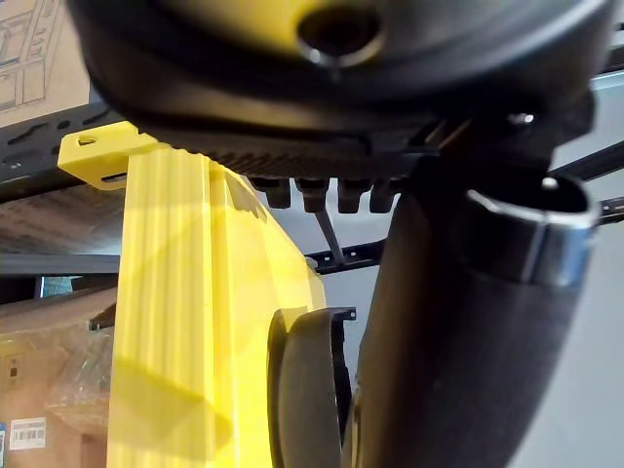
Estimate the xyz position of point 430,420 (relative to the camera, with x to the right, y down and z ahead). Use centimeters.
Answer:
(2.2, 3.6, 6.2)

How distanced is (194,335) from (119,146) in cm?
12.0

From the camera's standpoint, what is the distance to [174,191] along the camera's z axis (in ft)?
0.519

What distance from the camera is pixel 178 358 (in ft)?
0.438

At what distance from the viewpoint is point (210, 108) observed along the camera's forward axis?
0.046 meters

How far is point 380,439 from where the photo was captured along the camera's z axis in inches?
2.86

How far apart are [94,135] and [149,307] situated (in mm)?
113

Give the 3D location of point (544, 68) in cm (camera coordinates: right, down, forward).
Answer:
(3.3, -2.7, 4.3)

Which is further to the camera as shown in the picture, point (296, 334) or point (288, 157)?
point (296, 334)

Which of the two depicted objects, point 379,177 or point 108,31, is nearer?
point 108,31

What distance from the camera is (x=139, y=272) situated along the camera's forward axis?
0.148m

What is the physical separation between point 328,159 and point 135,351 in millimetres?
136

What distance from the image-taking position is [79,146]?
172mm

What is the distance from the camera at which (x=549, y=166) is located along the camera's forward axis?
0.056 metres

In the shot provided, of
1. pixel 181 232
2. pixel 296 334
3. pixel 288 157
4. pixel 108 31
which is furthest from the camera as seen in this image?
pixel 296 334

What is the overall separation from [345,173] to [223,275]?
0.108 metres

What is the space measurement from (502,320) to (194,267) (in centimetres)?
13.4

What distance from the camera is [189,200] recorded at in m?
0.156

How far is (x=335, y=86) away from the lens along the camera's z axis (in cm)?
4.5

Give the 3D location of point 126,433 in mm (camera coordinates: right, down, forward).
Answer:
(-89, 82, 130)

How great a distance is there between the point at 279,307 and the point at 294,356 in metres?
0.050

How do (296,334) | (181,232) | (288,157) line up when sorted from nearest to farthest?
(288,157)
(181,232)
(296,334)

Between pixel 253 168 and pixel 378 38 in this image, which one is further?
pixel 253 168
